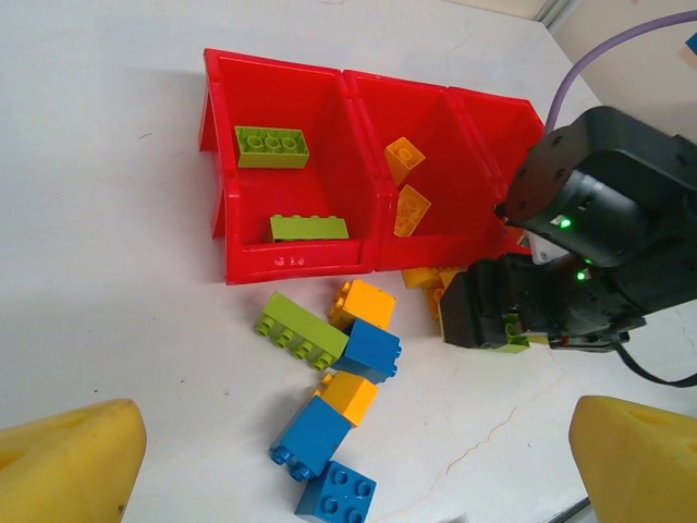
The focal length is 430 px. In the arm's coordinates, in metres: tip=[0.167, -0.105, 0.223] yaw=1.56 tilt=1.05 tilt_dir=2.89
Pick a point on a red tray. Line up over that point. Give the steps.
Red tray: at (289, 262)
Spot straight below the gripper: (222, 488)
Error right in the picture ~ 0.020 m
Error up in the picture ~ 0.145 m
Picture right, in the arm's axes = (cos(yaw), sin(yaw)) = (cos(1.56), sin(1.56)) = (0.011, 1.000)
Picture up, in the arm's axes = (-sin(yaw), cos(yaw)) = (-1.000, 0.011)
Move = error right * picture right + error up * picture up = 0.020 * (0.011, 1.000) + 0.145 * (-1.000, 0.011) = (-0.145, 0.022) m
Target = tip + move = (0.167, -0.105) + (-0.145, 0.022) = (0.022, -0.083) m
Length of the move = sqrt((-0.145)**2 + 0.022**2) = 0.147 m
Already lined up (within 0.02 m)? 0.147 >= 0.02, so no
